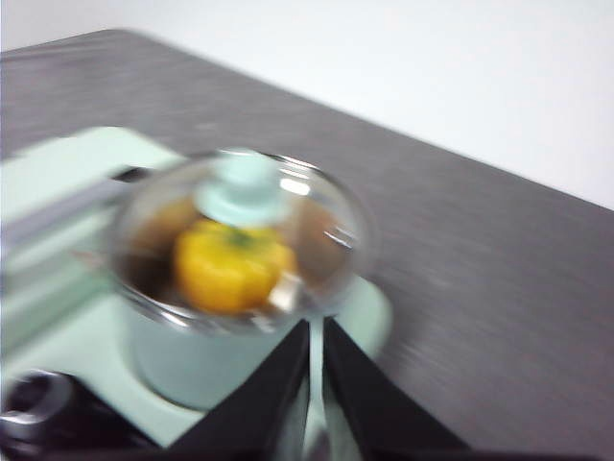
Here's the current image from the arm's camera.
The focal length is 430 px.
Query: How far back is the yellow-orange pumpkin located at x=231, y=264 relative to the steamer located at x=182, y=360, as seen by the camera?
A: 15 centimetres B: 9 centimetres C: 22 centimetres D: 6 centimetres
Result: D
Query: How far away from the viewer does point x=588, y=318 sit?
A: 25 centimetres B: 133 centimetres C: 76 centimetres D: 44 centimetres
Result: D
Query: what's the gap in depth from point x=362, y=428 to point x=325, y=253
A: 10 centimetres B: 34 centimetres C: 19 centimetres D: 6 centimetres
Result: C
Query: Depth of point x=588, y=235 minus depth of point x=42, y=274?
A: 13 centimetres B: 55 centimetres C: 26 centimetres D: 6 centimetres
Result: C
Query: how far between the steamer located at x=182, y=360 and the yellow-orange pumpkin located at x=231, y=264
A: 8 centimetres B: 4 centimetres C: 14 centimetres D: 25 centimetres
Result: A
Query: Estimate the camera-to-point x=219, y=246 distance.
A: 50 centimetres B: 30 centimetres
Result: B
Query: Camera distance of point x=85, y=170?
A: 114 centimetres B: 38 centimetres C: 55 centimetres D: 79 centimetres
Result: B
